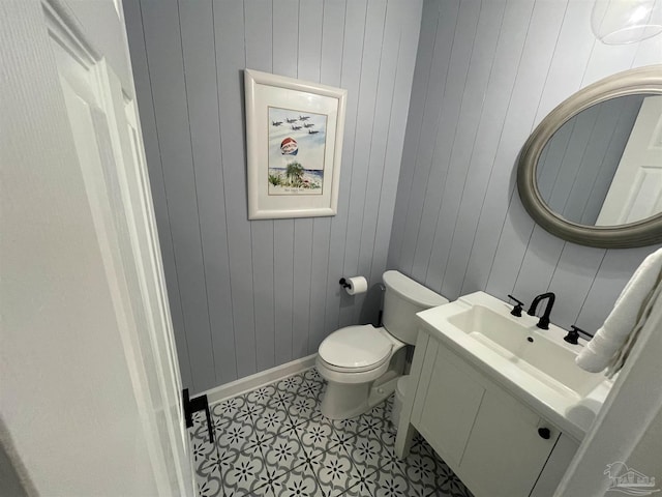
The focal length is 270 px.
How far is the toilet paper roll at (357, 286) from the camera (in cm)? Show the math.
Edge pixels: (344, 288), (368, 288)
Physical size ≈ 15.5 cm
Apparent size = 368 − 344 = 24 px
Depth = focal length × physical size / apparent size = 270 × 15.5 / 24 = 174.4 cm
